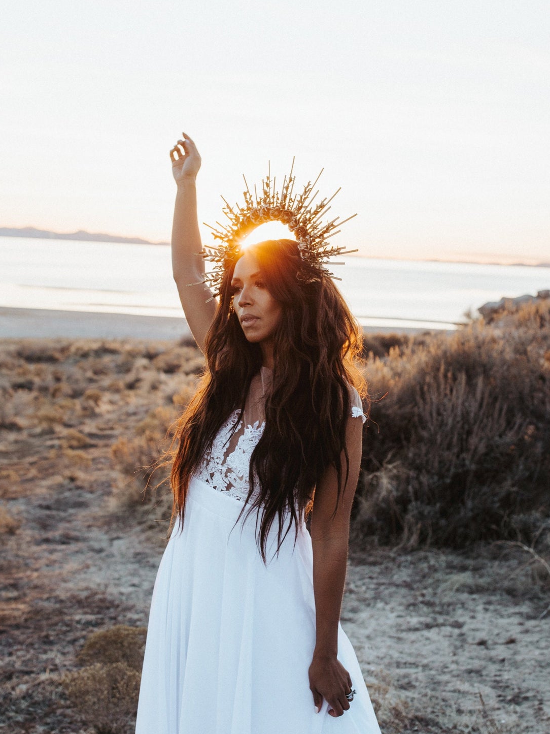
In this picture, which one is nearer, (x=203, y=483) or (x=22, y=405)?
(x=203, y=483)

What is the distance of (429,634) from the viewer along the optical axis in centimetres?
486

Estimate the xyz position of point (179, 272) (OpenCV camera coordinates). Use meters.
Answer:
(-0.31, -0.31, 2.48)

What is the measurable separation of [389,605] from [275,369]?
3761mm

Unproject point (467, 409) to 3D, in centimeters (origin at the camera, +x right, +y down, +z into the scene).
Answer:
(160, 36, 648)

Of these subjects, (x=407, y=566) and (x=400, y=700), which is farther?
(x=407, y=566)

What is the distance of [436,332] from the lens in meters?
11.9

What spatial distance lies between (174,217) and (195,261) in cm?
16

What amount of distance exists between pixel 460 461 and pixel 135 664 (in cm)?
327

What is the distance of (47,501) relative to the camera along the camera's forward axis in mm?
8036

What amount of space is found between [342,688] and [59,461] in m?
8.40

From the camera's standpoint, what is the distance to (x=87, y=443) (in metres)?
10.7

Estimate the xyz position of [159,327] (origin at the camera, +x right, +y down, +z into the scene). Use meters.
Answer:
(-5.90, -2.02, 39.21)

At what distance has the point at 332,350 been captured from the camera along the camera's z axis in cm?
200

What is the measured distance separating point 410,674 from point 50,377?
1460 cm

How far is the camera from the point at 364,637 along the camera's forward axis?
4.85 metres

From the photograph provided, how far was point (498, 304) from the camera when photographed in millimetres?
19680

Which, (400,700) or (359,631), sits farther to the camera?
(359,631)

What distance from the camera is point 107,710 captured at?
3.67 meters

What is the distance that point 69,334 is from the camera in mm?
34713

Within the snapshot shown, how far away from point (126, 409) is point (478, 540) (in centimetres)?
822

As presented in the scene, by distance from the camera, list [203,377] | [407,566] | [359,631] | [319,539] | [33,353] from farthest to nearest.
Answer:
[33,353]
[407,566]
[359,631]
[203,377]
[319,539]

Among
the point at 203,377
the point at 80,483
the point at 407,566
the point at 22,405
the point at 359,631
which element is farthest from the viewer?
the point at 22,405
